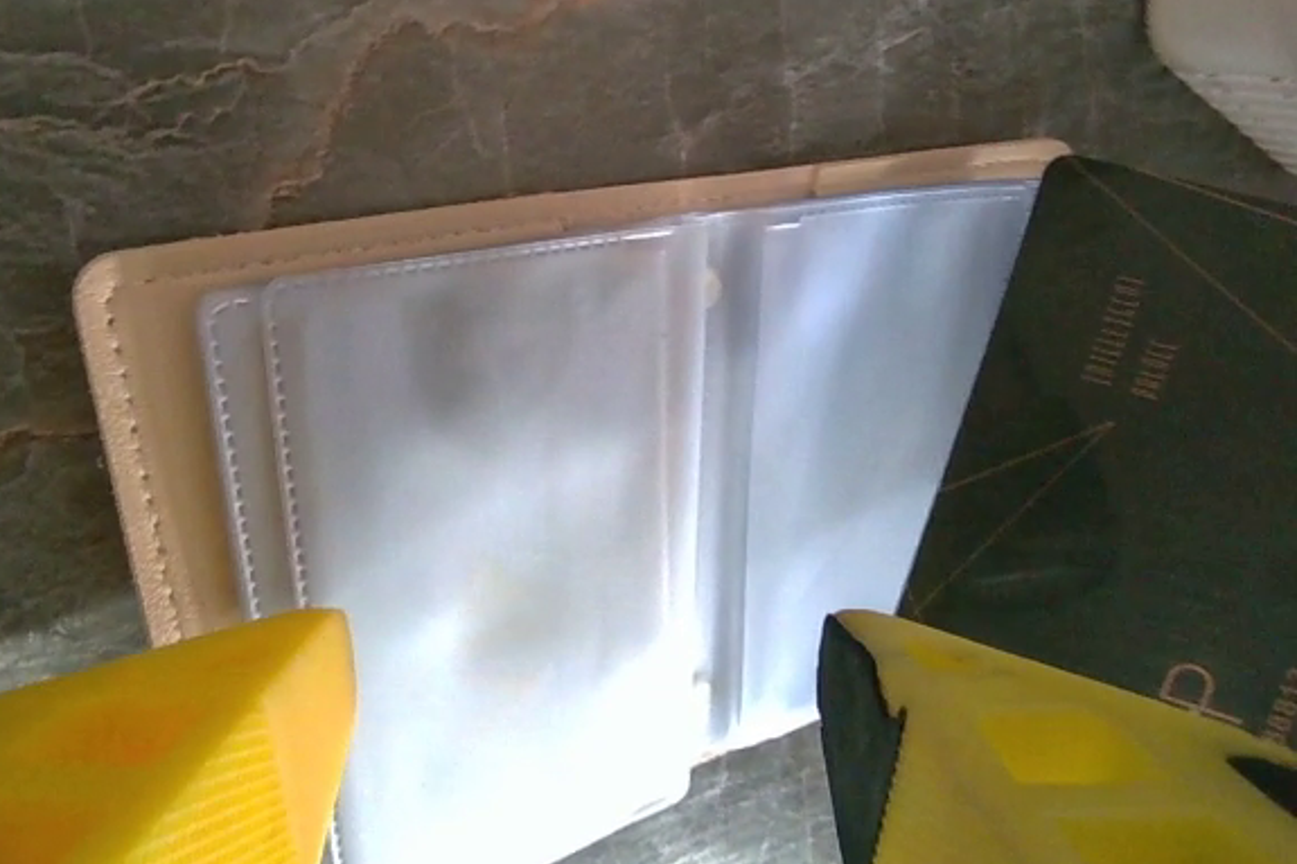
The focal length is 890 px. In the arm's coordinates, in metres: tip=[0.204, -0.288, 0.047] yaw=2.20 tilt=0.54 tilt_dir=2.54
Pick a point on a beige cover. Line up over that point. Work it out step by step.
Beige cover: at (136, 296)
Going straight down, the gripper lands at: (464, 536)
Gap right in the picture ≈ -0.035 m
Gap up in the picture ≈ 0.037 m
Picture right, in the arm's axes = (cos(yaw), sin(yaw)) = (cos(2.20), sin(2.20)) = (-0.589, 0.808)
Picture up, in the arm's axes = (-sin(yaw), cos(yaw)) = (-0.808, -0.589)
Move = gap right × picture right + gap up × picture up = -0.035 × (-0.589, 0.808) + 0.037 × (-0.808, -0.589) = (-0.009, -0.050) m
Goal = tip + move = (0.204, -0.288) + (-0.009, -0.050) = (0.195, -0.338) m
Length of the move = √((-0.009)² + (-0.050)²) = 0.051 m
Lined up to begin with (within 0.02 m)? 0.051 ≥ 0.02, so no
